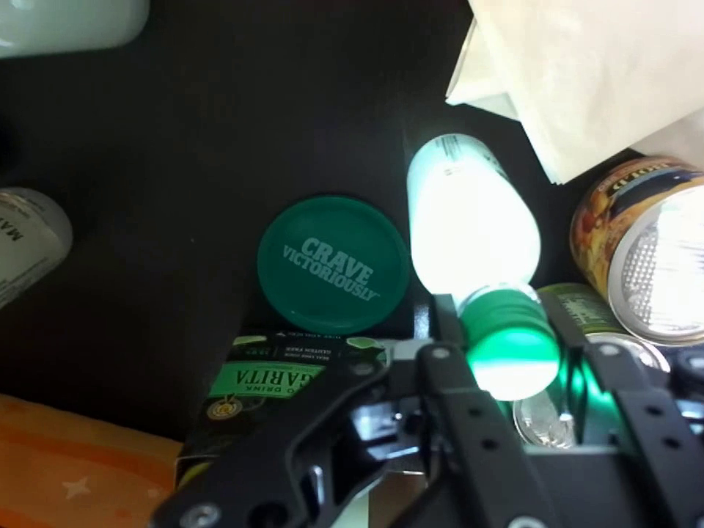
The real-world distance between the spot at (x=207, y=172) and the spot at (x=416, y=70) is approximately 124 millimetres.
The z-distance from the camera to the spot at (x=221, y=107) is 286 millimetres.
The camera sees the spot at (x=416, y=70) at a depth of 272 millimetres.
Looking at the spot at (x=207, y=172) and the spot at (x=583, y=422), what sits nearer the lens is the spot at (x=583, y=422).
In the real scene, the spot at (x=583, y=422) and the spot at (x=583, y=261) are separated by 175 millimetres, point to point.
